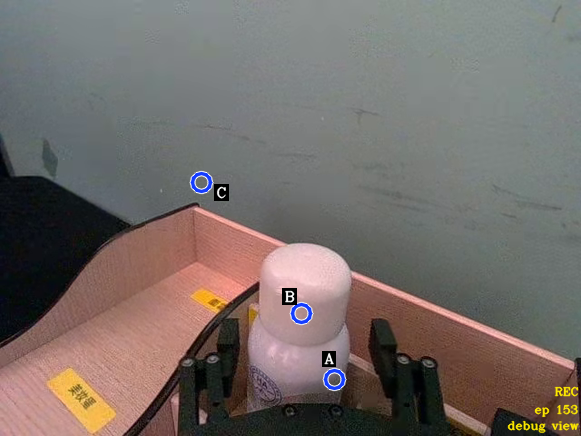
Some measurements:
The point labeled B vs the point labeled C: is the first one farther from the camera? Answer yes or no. No.
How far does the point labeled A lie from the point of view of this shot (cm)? Roughly 14.5 cm.
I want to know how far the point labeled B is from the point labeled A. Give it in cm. They're about 3.8 cm apart.
